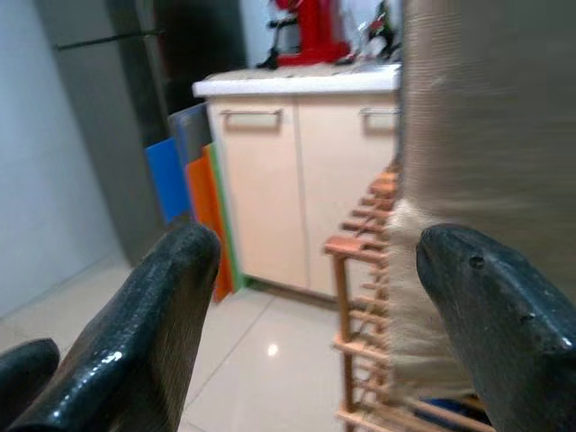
Which is closer: the spot at pixel (476,361), the spot at pixel (206,144)?
Between the spot at pixel (476,361) and the spot at pixel (206,144), the one that comes first in depth is the spot at pixel (476,361).

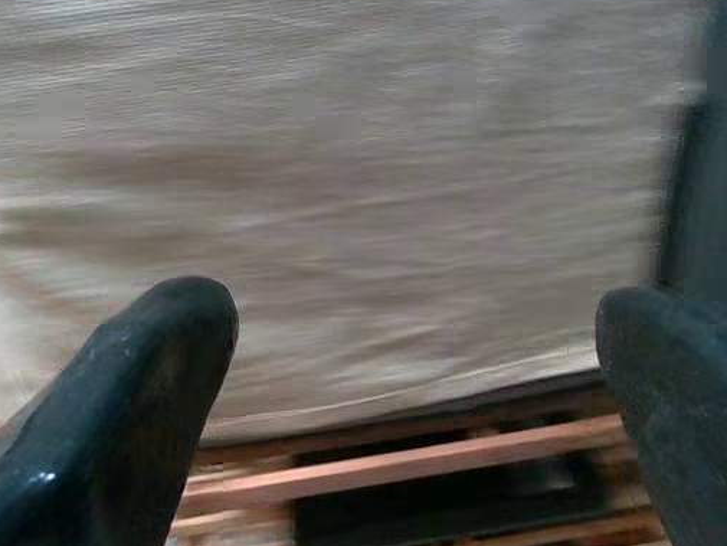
Which is closer: the spot at pixel (714,164), the spot at pixel (350,59)?
Between the spot at pixel (714,164) and the spot at pixel (350,59), the one that comes first in depth is the spot at pixel (350,59).

